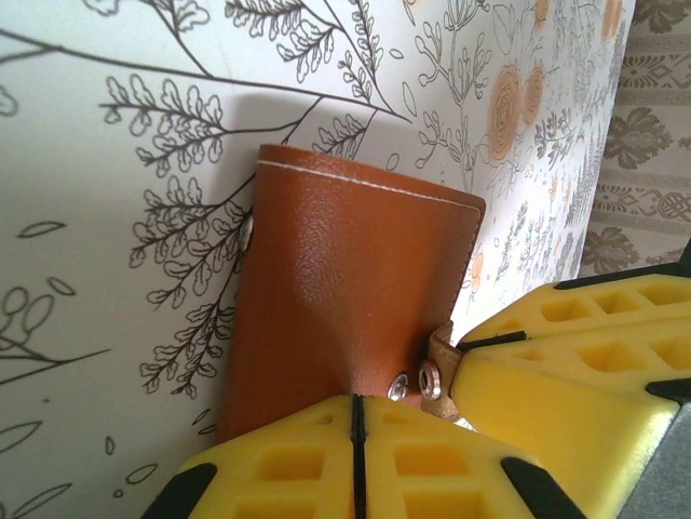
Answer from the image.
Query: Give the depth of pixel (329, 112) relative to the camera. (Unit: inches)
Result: ~3.5 inches.
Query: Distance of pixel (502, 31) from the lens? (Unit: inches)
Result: ~6.0 inches.
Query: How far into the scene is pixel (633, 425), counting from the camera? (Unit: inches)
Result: ~2.8 inches.
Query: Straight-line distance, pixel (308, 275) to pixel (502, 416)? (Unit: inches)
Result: ~2.1 inches.
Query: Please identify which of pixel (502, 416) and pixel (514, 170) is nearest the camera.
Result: Pixel (502, 416).
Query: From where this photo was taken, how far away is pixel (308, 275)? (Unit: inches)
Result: ~3.0 inches.
